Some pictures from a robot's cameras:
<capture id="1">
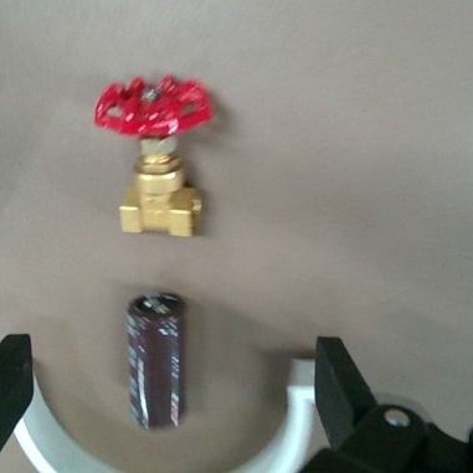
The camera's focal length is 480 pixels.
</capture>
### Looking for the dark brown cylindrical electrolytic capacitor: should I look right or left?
left

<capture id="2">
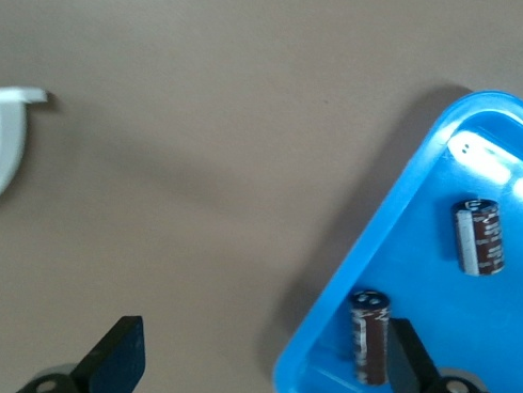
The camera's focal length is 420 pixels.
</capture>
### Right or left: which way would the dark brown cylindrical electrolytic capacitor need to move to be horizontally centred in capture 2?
left

